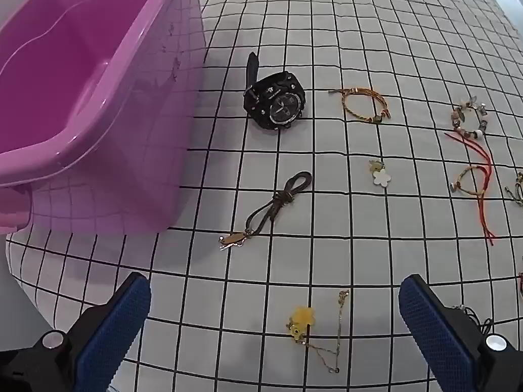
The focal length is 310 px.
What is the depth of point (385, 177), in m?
0.31
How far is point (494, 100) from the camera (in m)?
0.36
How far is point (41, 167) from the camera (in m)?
0.13
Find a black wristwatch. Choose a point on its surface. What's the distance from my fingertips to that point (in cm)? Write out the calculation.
Where the fingertips would meet: at (273, 269), depth ≈ 13.1 cm
Black wristwatch: at (273, 100), depth ≈ 31.7 cm
Forward = object depth - fingertip depth = 31.7 - 13.1 = 18.6 cm
Right of the fingertips ≈ 0.0 cm
Down from the fingertips ≈ -12.7 cm
Distance = √(forward² + right² + down²) = √(18.6² + 0.0² + (-12.7)²) = 22.5 cm
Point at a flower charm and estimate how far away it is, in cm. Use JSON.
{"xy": [301, 317], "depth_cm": 25.5}
